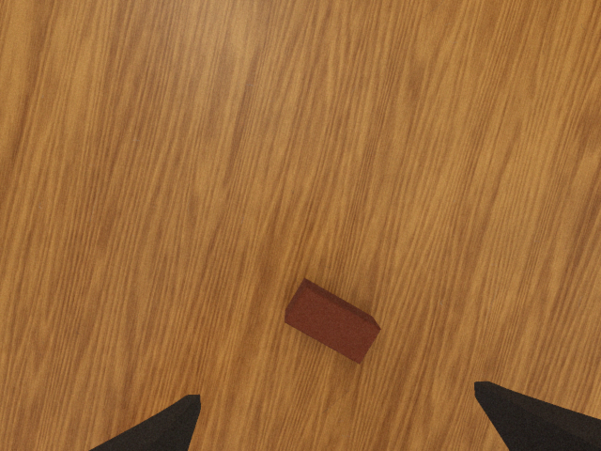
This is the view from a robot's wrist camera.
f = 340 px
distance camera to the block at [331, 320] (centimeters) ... 22
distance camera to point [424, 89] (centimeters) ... 24
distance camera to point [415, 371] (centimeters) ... 26
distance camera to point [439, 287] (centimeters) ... 25
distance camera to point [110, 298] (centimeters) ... 25
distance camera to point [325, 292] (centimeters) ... 24
